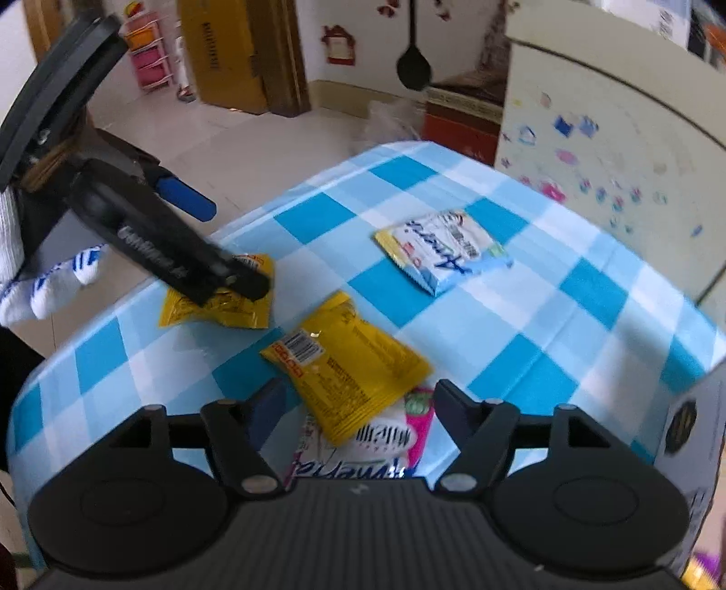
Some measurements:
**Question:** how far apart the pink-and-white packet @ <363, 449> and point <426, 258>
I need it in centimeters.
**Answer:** Somewhere around 13.3cm.

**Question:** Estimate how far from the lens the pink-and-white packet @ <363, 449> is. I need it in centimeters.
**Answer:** The depth is 15.6cm.

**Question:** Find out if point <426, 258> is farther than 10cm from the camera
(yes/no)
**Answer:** yes

